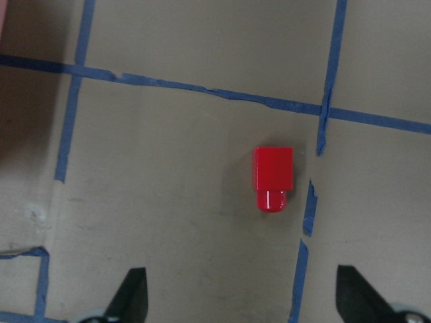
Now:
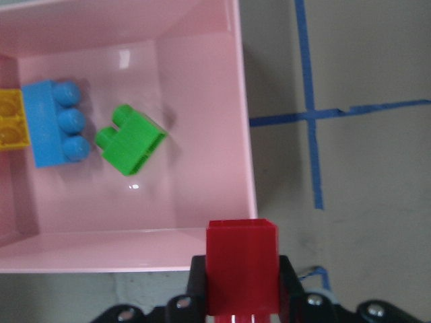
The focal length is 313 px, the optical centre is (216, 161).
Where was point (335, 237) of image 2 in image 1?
[69, 217]
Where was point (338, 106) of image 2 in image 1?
[110, 69]
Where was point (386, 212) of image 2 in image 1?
[132, 201]
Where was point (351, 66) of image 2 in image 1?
[135, 29]
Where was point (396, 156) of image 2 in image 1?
[159, 141]
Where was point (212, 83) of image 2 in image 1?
out of view
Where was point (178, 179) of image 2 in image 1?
out of view
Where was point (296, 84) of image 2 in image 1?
[71, 31]
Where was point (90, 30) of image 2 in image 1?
out of view
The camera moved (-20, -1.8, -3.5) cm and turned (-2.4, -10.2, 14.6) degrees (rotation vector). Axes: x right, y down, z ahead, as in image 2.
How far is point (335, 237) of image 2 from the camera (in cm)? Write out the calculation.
Same point in image 1: (69, 217)
Lens distortion: small
With the camera's turn undone = (69, 217) rotated by (2.4, 10.2, -14.6) degrees = (148, 227)
Shift in x = 148 - 335 = -187 px
Pixels from centre = 148 - 216 = -68 px
Depth = (focal length * move right - pixels from centre * move ahead) / shift = (313 * (-20) - (-68) * (-3.5)) / (-187) = (-6260 - 238) / (-187) = -6498 / (-187) = 34.7 cm
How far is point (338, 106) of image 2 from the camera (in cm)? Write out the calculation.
Same point in image 1: (110, 69)
Lens distortion: small
With the camera's turn undone = (110, 69) rotated by (2.4, 10.2, -14.6) degrees = (148, 81)
Shift in x = 148 - 338 = -190 px
Pixels from centre = 148 - 216 = -68 px
Depth = (focal length * move right - pixels from centre * move ahead) / shift = (313 * (-20) - (-68) * (-3.5)) / (-190) = (-6260 - 238) / (-190) = -6498 / (-190) = 34.2 cm
